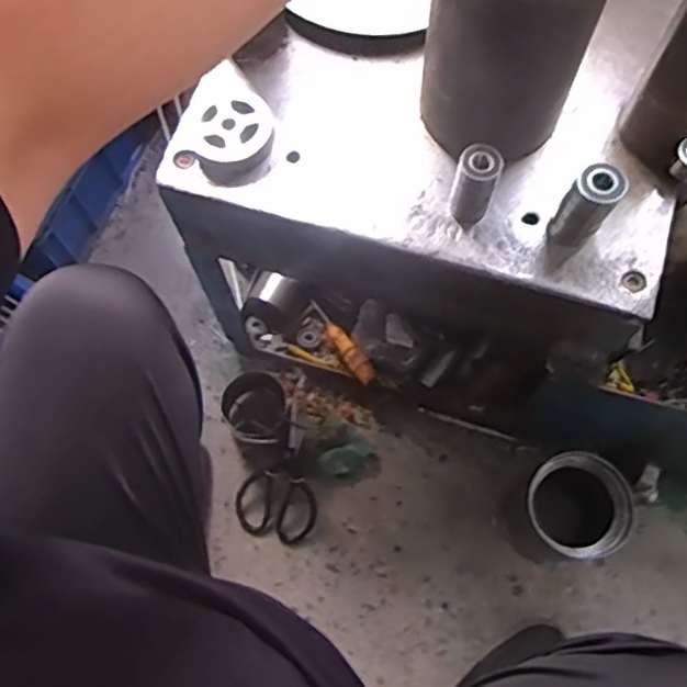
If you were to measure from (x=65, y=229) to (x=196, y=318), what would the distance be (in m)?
0.237

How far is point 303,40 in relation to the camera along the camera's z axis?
69.4 cm

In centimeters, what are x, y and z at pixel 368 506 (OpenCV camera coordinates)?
(3.5, 23.1, 97.8)

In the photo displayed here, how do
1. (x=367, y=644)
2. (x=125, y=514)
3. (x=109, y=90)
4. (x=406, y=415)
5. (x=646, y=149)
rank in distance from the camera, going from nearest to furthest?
(x=109, y=90)
(x=125, y=514)
(x=646, y=149)
(x=367, y=644)
(x=406, y=415)

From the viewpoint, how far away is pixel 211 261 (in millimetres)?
762

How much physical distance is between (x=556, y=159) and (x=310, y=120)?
0.783 ft

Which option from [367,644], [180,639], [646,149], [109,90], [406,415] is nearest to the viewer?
[109,90]

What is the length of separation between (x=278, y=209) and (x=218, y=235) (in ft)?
0.311

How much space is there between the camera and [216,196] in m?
0.641

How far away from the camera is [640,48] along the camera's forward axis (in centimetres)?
68.3

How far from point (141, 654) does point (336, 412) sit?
2.222 feet

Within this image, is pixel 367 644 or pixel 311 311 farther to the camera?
pixel 311 311

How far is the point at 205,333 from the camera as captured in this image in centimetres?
107.6

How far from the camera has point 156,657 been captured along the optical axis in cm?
35.5

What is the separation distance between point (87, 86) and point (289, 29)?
480 mm

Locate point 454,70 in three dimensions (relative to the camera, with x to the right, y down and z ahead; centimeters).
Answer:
(9.0, -22.1, 55.9)

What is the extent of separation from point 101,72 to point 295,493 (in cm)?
75.6

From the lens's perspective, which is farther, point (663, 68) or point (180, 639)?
point (663, 68)

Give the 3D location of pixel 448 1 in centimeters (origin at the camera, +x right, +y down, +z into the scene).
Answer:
(7.8, -25.5, 51.6)

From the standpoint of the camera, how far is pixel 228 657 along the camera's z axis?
39.3cm

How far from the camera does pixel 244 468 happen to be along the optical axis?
1004 millimetres

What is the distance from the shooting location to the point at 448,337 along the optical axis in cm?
95.0

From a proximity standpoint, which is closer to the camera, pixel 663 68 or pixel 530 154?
pixel 663 68
